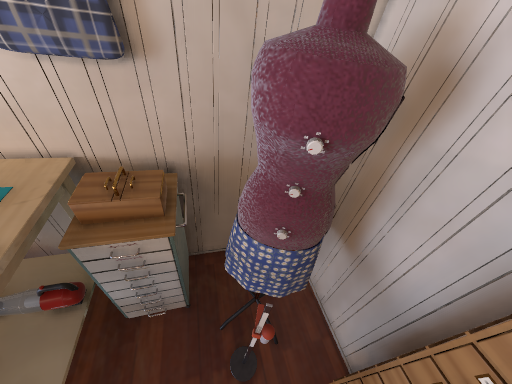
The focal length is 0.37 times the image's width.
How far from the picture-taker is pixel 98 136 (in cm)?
84.7

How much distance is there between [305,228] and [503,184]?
511 millimetres

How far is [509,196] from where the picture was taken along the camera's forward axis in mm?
514

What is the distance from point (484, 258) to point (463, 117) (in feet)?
1.324

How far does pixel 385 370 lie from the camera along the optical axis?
553 millimetres

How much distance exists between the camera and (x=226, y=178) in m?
1.163

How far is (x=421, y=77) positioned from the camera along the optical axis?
68.9 cm

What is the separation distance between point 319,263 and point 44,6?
1632 mm

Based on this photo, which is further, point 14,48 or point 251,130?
point 251,130

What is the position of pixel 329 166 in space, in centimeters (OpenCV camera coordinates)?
(18.0, -6.2, 49.8)

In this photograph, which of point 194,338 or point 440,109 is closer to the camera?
point 440,109

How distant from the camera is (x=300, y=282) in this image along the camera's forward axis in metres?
0.858

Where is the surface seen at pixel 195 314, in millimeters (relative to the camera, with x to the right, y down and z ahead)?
(-377, 764, 1271)

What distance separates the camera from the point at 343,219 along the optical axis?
3.677ft

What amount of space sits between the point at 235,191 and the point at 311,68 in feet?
3.083

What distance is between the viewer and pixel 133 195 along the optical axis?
2.397ft

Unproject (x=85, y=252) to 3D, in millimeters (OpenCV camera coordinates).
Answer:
(-598, 212, 715)

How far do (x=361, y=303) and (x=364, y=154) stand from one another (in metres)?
0.748

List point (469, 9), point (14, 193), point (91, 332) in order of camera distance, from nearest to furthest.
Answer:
1. point (469, 9)
2. point (14, 193)
3. point (91, 332)

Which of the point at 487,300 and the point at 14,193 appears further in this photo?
the point at 14,193

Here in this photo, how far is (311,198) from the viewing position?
0.581 meters

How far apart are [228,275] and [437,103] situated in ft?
4.743

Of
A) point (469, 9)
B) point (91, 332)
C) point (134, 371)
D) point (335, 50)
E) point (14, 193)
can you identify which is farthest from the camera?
point (91, 332)
